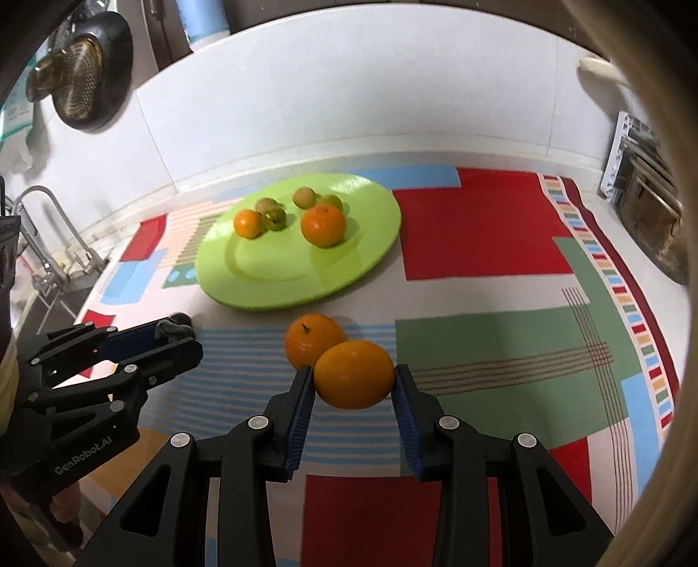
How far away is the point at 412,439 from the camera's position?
74 millimetres

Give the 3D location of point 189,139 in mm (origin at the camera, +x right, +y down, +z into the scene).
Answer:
(-235, -231, 282)

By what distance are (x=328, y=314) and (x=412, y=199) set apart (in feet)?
0.571

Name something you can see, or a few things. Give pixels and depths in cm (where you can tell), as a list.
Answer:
- tap (90, 253)
- patterned mat (480, 231): 24.5 cm

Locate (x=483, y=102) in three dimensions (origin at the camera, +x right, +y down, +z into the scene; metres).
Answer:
(0.165, -0.250, 0.241)

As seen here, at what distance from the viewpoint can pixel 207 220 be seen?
334 mm

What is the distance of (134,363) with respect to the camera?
0.093m

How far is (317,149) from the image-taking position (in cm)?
31.1

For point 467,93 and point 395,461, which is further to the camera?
point 467,93

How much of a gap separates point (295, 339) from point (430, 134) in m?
0.304

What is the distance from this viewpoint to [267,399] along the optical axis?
16.8 centimetres

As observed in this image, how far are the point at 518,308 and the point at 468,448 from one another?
162 mm

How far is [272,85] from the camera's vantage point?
23.8 centimetres

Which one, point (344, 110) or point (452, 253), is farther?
point (344, 110)

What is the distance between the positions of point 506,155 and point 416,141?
0.415ft

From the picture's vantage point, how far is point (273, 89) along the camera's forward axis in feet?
0.795

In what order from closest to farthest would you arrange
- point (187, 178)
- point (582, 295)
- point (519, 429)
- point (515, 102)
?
point (519, 429), point (582, 295), point (515, 102), point (187, 178)

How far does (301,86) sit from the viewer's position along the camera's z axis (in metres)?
0.242
